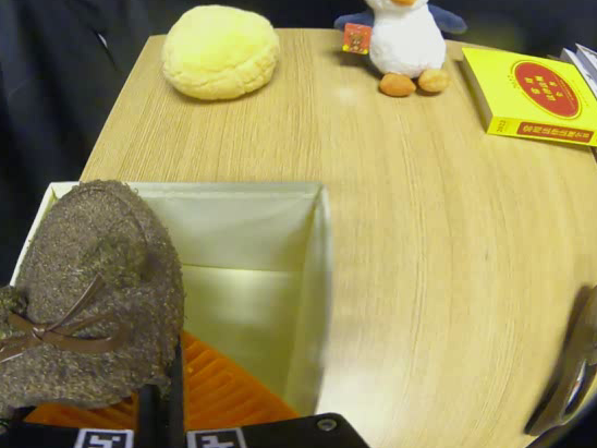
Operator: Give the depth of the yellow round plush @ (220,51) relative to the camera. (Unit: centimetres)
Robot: 39.3 centimetres or so.
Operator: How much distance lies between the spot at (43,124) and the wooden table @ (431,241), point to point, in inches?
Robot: Looks like 32.2 inches.
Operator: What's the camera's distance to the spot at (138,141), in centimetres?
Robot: Roughly 44.3 centimetres from the viewpoint.
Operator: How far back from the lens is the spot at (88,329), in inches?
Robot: Approximately 3.8 inches.
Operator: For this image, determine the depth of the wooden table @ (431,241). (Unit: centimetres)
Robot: I'd estimate 38.3 centimetres.
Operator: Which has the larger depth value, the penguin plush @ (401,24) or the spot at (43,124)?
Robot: The spot at (43,124) is the farther one.
